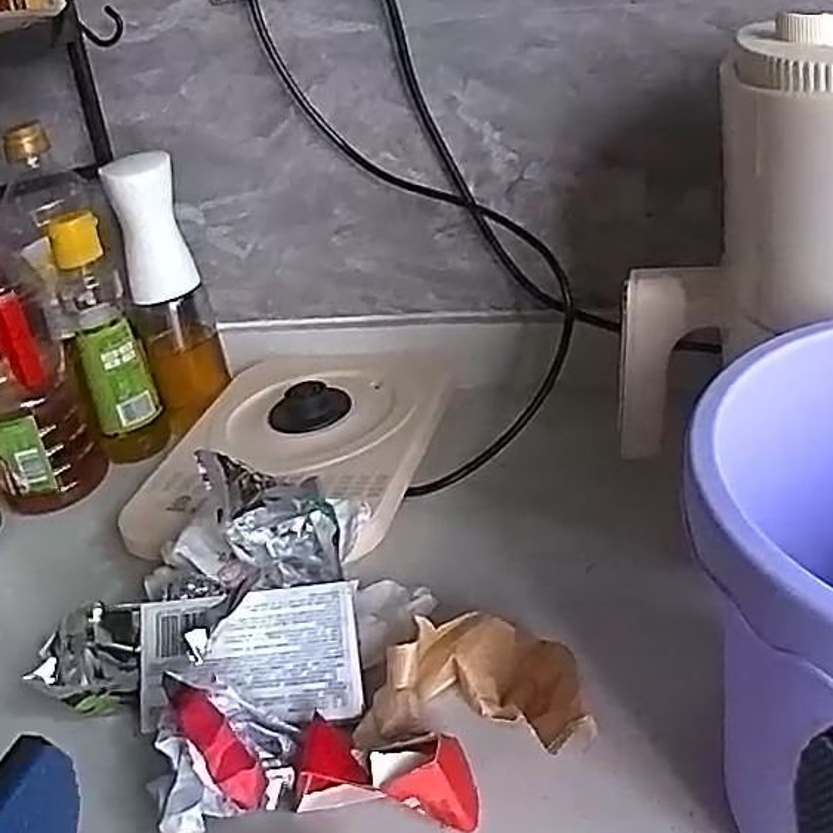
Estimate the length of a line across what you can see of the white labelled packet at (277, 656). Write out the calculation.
True size ≈ 7.4 cm
Opposite edges: (201, 663), (359, 649)
Size in the image = sqrt((359 - 201)^2 + (663 - 649)^2) = 159 px
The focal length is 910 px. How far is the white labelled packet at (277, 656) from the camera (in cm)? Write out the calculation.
Depth = focal length * true size / size in the image = 910 * 7.4 / 159 = 42.4 cm
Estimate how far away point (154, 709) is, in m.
0.399
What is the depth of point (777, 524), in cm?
32.7
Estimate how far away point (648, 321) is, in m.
0.460
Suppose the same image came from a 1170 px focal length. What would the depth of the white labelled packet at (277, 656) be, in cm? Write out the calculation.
Depth = focal length * true size / size in the image = 1170 * 7.4 / 159 = 54.5 cm
